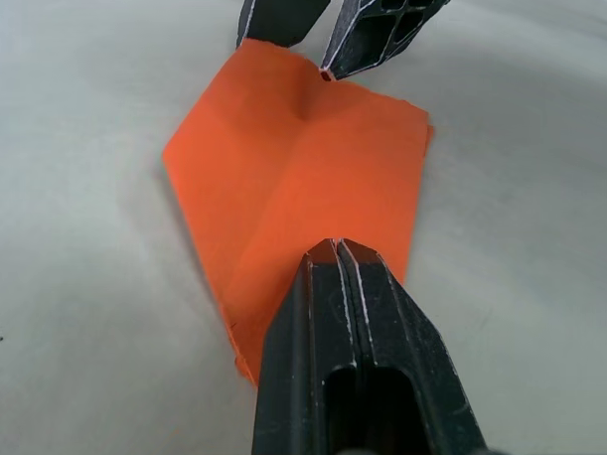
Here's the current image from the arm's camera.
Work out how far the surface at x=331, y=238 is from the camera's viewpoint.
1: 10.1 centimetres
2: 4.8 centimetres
1
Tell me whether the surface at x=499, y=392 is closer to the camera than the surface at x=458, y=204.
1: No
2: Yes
2
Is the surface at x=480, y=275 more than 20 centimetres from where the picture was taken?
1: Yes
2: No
2
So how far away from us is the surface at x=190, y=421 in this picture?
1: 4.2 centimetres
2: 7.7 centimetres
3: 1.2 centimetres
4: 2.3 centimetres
2
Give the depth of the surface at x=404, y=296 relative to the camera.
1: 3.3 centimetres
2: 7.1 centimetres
2
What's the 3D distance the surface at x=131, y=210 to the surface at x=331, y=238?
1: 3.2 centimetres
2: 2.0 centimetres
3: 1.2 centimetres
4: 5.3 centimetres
4
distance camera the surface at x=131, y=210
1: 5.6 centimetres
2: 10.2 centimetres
2
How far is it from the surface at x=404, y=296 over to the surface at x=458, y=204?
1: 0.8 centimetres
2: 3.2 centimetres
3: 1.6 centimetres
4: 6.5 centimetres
4
